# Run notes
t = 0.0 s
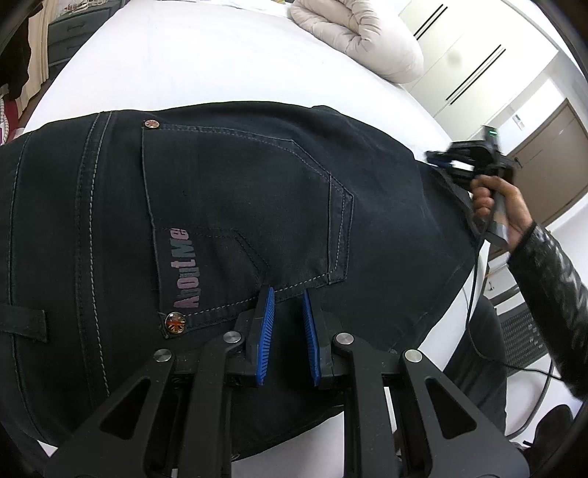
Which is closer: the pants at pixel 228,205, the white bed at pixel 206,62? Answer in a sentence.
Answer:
Comparing how far the pants at pixel 228,205 and the white bed at pixel 206,62 are from the camera, the nearer is the pants.
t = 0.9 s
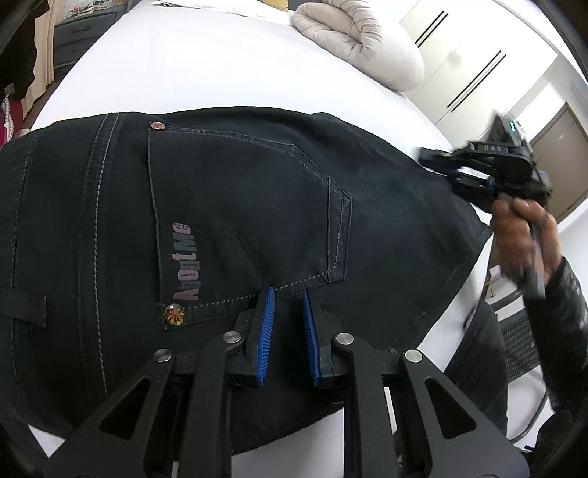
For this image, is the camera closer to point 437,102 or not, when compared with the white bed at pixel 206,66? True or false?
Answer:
false
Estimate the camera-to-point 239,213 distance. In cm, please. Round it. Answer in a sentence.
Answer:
The depth of point 239,213 is 13 centimeters.
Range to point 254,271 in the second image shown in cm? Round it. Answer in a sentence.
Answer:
The estimated depth of point 254,271 in the second image shown from the camera is 12 centimeters.
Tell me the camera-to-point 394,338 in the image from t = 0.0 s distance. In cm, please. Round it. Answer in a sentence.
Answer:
The estimated depth of point 394,338 in the image from t = 0.0 s from the camera is 15 centimeters.
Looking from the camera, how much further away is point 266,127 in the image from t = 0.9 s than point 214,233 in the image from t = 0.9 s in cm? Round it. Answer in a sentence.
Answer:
From the camera, point 266,127 in the image from t = 0.9 s is more distant than point 214,233 in the image from t = 0.9 s by 6 centimeters.
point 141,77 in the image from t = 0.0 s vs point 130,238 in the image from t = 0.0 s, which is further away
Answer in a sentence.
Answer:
Comparing point 130,238 in the image from t = 0.0 s and point 141,77 in the image from t = 0.0 s, the more distant object is point 141,77 in the image from t = 0.0 s.
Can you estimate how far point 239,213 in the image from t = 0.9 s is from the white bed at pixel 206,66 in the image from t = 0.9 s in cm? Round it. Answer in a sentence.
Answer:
A straight line from the white bed at pixel 206,66 in the image from t = 0.9 s to point 239,213 in the image from t = 0.9 s would be 32 centimeters long.
